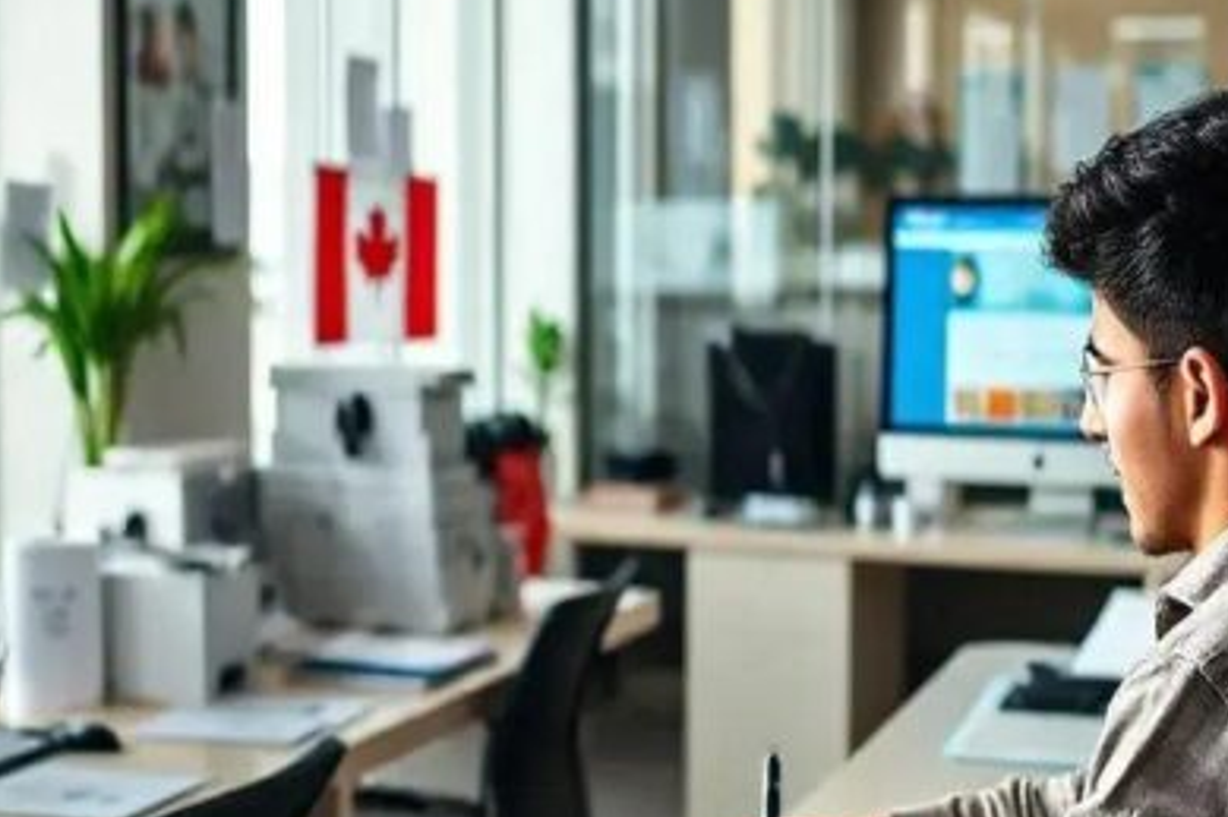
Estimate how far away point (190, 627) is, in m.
2.98
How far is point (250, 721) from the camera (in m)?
2.85
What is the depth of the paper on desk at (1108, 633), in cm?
288.8
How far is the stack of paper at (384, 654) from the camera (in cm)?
327.3
